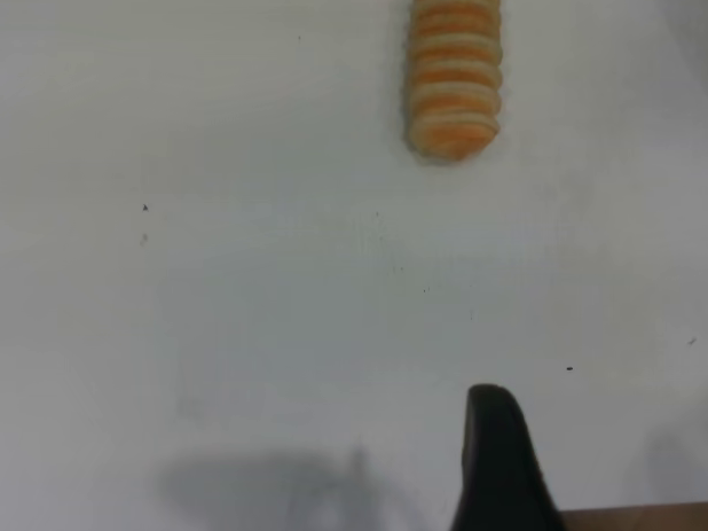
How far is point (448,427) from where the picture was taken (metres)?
The estimated depth of point (448,427) from the camera is 0.446 m.
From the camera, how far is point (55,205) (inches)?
Looking through the camera, point (55,205) is about 18.2 in away.
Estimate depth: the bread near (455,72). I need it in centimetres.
Seen from the camera, the bread near (455,72) lies at a depth of 46.6 cm.
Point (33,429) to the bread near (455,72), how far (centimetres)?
A string stretched from point (33,429) to the bread near (455,72) would measure 34.6 cm.
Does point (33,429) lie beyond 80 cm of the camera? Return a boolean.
False
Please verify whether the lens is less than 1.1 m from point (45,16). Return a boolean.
True
